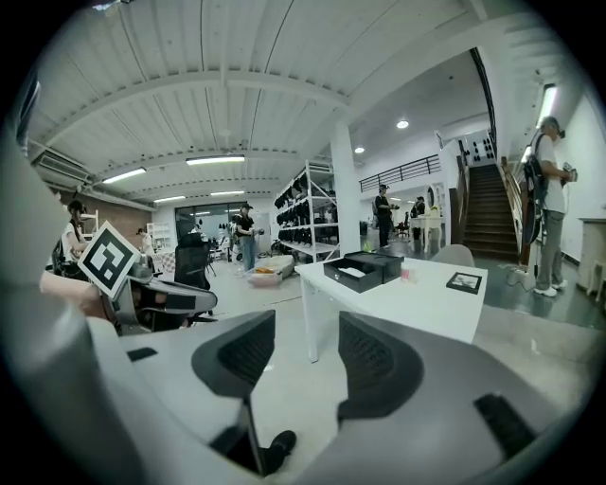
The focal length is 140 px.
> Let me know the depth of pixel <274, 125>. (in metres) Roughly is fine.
around 2.2 meters
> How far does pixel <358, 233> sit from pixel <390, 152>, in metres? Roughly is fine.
around 7.2 meters
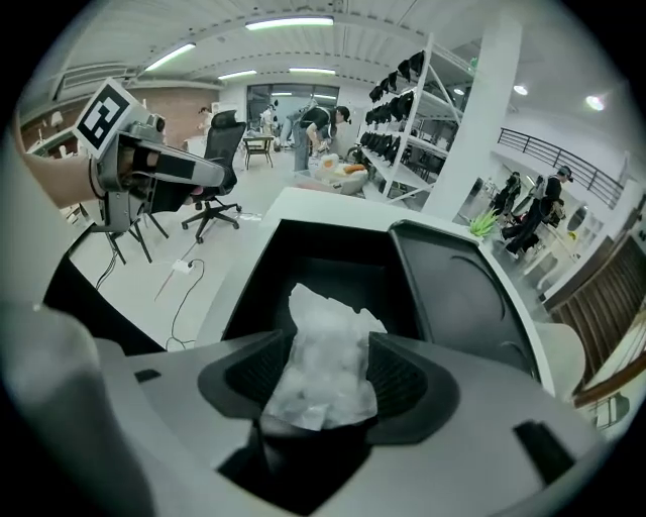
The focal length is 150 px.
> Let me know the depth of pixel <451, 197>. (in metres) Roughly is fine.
around 1.1 meters
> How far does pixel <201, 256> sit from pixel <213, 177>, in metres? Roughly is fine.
around 1.4 meters
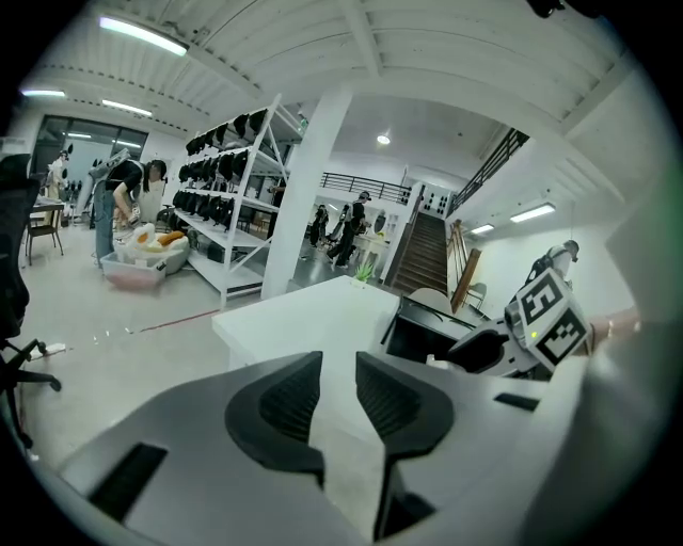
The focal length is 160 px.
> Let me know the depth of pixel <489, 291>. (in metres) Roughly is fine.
around 3.3 meters
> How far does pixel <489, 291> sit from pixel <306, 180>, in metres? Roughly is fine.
around 4.8 meters
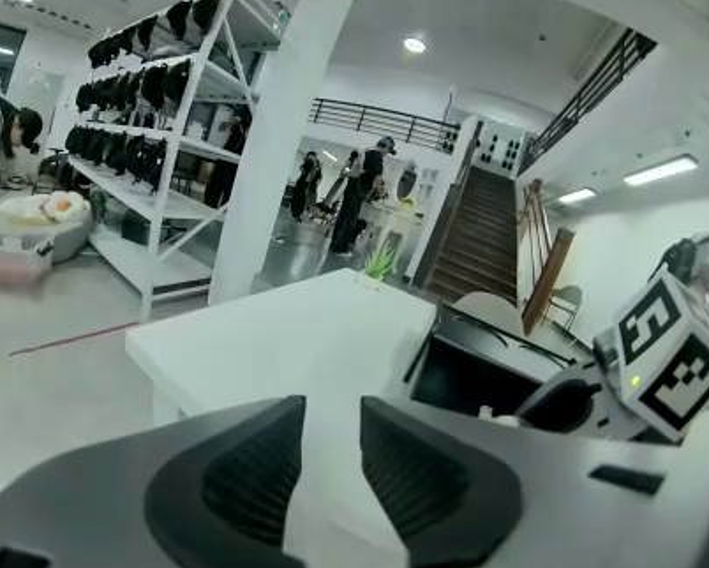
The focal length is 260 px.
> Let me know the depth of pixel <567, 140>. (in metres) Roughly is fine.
around 3.0 meters
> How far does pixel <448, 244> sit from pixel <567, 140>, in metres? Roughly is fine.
around 2.4 meters
